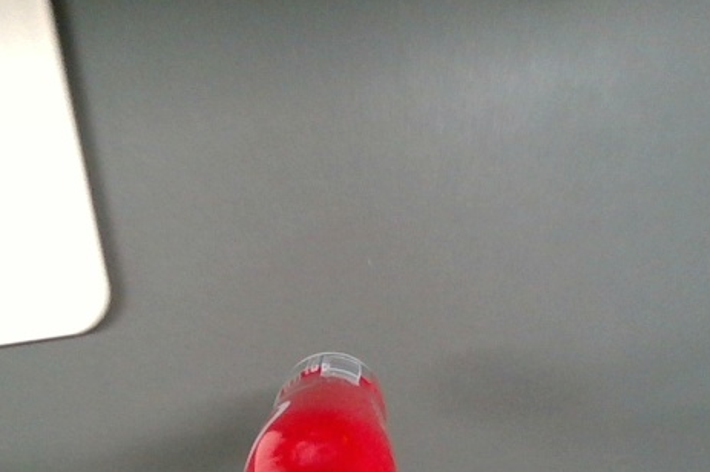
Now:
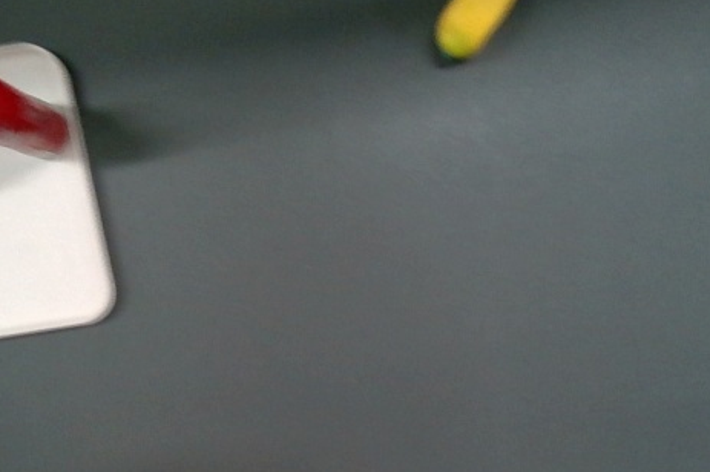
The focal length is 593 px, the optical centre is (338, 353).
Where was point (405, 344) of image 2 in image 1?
[508, 371]
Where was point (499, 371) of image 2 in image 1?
[628, 408]
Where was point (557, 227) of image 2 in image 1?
out of view
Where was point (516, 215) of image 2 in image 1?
[659, 205]
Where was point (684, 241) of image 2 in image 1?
out of view
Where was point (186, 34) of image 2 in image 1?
out of view
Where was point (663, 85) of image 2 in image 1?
out of view
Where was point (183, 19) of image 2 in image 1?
out of view
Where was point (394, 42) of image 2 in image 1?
out of view
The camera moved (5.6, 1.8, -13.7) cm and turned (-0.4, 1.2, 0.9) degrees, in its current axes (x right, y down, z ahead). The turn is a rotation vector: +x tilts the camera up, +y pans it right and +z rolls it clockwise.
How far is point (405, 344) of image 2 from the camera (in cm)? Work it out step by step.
Match in image 1: (508, 371)
Lens distortion: small
Corrected for the turn = (508, 371) rotated by (0.4, -1.2, -0.9) degrees = (495, 364)
Disparity in x = 495 - 405 = 90 px
Pixels from centre = 495 - 338 = 157 px
Depth = (focal length × move right - pixels from centre × move ahead) / disparity = (593 × 5.6 - 157 × (-13.7)) / 90 = (3320.8 - (-2150.9)) / 90 = 5471.7 / 90 = 60.8 cm
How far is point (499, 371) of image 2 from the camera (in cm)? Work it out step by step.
Match in image 1: (628, 408)
Lens distortion: small
Corrected for the turn = (628, 408) rotated by (0.4, -1.2, -0.9) degrees = (613, 399)
Disparity in x = 613 - 499 = 114 px
Pixels from centre = 613 - 338 = 275 px
Depth = (focal length × move right - pixels from centre × move ahead) / disparity = (593 × 5.6 - 275 × (-13.7)) / 114 = (3320.8 - (-3767.5)) / 114 = 7088.3 / 114 = 62.2 cm
